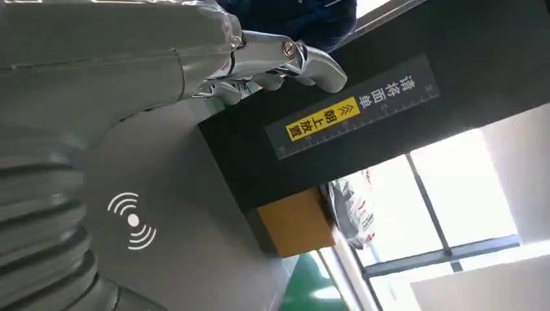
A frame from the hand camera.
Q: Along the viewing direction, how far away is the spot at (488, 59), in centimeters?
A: 27.5 centimeters
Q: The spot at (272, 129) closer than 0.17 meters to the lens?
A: nope
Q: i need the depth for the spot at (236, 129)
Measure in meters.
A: 0.350 meters
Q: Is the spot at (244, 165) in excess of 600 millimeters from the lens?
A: nope
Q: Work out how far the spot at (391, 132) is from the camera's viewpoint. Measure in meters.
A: 0.308 meters
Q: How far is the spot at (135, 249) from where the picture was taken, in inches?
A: 9.1 inches
